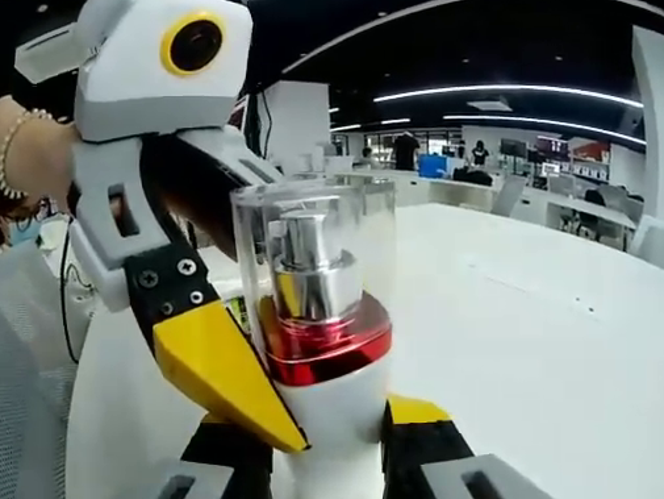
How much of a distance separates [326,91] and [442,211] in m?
4.849

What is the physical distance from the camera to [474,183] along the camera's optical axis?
2349 mm

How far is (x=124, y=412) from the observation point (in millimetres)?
163

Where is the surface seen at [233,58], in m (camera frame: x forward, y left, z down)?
(0.096, 0.043, -0.086)

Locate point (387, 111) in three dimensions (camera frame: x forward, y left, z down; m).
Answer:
(5.293, -1.160, -2.944)

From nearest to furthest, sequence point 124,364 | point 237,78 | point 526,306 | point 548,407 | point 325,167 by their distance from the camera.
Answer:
point 237,78 → point 548,407 → point 124,364 → point 526,306 → point 325,167

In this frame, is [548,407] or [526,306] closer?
[548,407]

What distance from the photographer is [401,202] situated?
9.406 ft

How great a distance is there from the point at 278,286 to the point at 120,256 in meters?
0.051

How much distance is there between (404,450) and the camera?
0.064 meters

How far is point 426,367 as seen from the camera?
225mm

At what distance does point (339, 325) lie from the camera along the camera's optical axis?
0.239 ft

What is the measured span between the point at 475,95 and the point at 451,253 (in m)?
5.604

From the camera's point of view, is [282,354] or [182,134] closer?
[282,354]

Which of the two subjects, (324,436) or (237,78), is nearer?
(324,436)

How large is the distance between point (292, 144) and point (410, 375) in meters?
4.934

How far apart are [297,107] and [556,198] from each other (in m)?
4.317

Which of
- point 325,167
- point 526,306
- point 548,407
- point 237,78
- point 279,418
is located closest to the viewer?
point 279,418

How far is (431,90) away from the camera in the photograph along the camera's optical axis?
4380mm

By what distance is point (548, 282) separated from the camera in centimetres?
36.6

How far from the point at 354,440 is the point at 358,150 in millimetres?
6043

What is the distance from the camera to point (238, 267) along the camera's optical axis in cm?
50.0

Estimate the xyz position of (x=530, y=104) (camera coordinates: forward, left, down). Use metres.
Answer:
(3.977, -3.977, -3.049)
